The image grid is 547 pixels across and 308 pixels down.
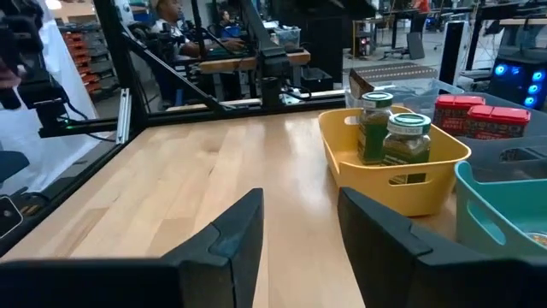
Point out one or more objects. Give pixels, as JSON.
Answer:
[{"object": "teal tray", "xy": [491, 227]}]

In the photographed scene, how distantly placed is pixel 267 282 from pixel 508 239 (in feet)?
0.665

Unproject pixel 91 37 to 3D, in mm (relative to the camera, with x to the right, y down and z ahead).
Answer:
(-2432, -1592, 3736)

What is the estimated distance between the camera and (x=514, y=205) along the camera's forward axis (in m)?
0.298

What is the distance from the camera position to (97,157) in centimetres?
60.7

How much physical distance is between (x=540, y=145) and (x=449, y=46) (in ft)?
8.756

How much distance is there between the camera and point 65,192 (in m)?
0.481

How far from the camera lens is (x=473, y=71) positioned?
3.126 m

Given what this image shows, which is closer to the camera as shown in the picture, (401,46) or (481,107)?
(481,107)

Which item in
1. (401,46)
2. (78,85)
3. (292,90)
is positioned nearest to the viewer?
(292,90)

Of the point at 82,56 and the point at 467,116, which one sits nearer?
the point at 467,116

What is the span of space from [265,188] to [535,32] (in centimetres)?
349.8

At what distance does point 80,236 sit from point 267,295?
0.919 feet

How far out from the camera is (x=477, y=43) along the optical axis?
9.956ft

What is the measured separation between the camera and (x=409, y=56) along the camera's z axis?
157.87 inches

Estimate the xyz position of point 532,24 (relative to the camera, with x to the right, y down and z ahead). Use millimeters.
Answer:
(2425, -1196, 2540)

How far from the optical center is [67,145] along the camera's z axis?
7.885 ft

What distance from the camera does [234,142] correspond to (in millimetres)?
613
